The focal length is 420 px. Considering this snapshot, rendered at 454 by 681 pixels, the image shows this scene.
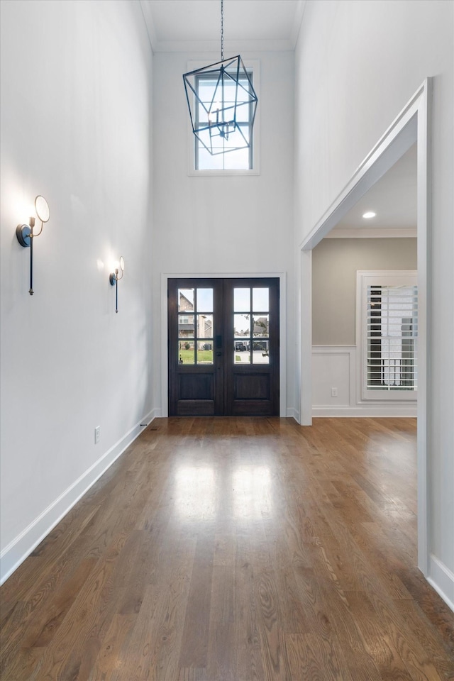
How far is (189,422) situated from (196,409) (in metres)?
0.45

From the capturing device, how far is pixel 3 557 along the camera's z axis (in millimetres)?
2002

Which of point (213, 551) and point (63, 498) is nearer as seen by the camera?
point (213, 551)

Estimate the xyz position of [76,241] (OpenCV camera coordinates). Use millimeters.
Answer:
(-1082, -714, 3062)

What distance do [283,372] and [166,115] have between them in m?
4.06

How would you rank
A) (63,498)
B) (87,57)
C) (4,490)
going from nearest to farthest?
(4,490) → (63,498) → (87,57)

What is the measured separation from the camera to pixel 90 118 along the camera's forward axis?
334cm

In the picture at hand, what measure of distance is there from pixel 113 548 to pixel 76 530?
0.37 meters

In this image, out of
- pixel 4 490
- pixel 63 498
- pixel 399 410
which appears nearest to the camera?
pixel 4 490

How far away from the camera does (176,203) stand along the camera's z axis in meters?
6.11

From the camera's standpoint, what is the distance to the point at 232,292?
20.1ft

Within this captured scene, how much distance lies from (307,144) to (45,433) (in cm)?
430

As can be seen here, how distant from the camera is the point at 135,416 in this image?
491 centimetres

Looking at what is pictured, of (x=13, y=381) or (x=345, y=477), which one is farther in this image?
(x=345, y=477)

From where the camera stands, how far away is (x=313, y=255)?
20.2 feet

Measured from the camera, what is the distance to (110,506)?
287 centimetres

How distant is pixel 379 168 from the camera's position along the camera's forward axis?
2744 mm

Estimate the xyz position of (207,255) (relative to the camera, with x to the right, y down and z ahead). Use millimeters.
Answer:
(-280, -1226, 6090)

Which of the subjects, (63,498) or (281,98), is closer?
(63,498)

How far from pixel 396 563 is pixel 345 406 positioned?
160 inches

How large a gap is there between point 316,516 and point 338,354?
12.1ft

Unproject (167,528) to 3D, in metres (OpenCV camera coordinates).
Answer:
(-0.36, 1.12, 2.53)

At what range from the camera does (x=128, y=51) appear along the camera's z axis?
4.62 metres
